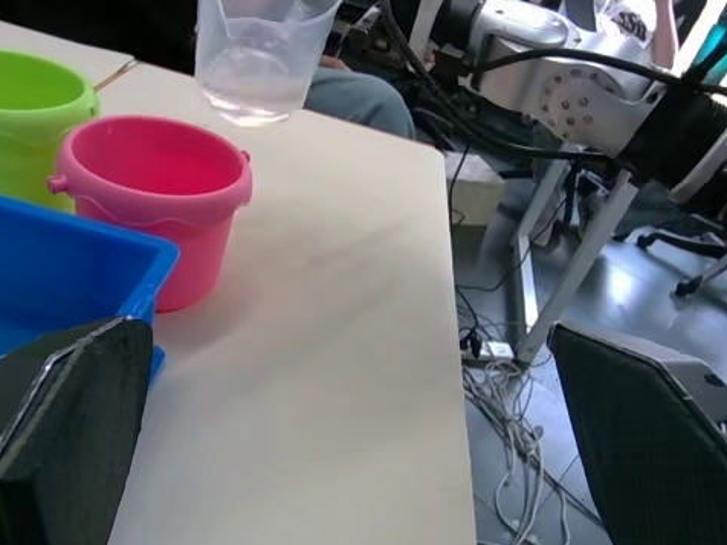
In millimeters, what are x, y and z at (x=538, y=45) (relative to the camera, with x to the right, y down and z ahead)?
(104, -135, 370)

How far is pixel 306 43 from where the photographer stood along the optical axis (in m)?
0.356

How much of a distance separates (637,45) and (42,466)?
42.8cm

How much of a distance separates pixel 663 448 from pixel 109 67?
2.275ft

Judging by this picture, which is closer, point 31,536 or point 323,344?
point 31,536

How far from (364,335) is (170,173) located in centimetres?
15.9

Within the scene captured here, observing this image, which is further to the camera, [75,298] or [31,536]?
[75,298]

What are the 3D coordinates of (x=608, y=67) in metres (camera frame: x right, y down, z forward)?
(0.142, -0.119, 0.361)

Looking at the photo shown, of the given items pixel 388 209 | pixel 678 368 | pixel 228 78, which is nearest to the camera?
pixel 678 368

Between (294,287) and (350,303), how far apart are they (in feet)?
0.130

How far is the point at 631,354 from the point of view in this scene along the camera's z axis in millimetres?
83

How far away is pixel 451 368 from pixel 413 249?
0.396 feet

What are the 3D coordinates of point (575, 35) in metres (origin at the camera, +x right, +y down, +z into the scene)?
(0.128, -0.144, 0.379)

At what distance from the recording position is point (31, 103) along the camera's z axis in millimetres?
395

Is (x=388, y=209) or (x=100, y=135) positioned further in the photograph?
(x=388, y=209)

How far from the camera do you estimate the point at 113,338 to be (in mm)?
83

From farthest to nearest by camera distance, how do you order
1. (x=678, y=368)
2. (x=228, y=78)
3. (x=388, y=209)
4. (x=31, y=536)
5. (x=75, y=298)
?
(x=388, y=209)
(x=228, y=78)
(x=75, y=298)
(x=678, y=368)
(x=31, y=536)

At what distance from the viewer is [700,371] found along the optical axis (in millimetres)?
77

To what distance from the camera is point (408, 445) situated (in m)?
0.314

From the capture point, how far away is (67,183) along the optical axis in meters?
0.296

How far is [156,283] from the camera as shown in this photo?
0.254 metres

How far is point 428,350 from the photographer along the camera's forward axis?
387 millimetres

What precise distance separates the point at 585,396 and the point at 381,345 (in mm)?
289
